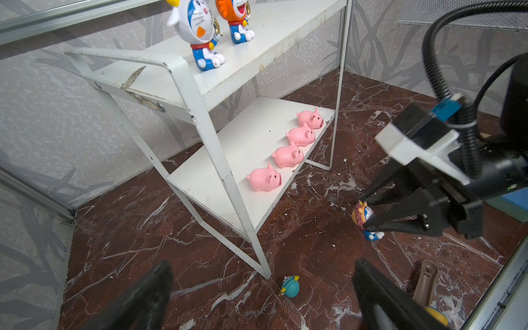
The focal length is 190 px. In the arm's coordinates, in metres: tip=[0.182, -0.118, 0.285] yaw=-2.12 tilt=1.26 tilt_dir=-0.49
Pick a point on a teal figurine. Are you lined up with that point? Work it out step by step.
Teal figurine: at (289, 286)
Going straight down, the gripper lands: below the image
Error right in the image: about 0.006 m
Error up in the image: about 0.051 m
Image right, in the arm's axes = (cos(yaw), sin(yaw)) = (cos(-2.12), sin(-2.12)) = (-0.522, -0.853)
Image up, in the arm's axes = (-sin(yaw), cos(yaw)) = (0.853, -0.522)
Move = error right * image right + error up * image up = 0.006 * (-0.522, -0.853) + 0.051 * (0.853, -0.522) = (0.040, -0.032) m
New position = tip + move = (0.182, -0.118) + (0.040, -0.032) = (0.222, -0.150) m
Distance to move = sqrt(0.040^2 + (-0.032)^2) = 0.051 m
Lined up (within 0.02 m)? 0.051 >= 0.02, so no
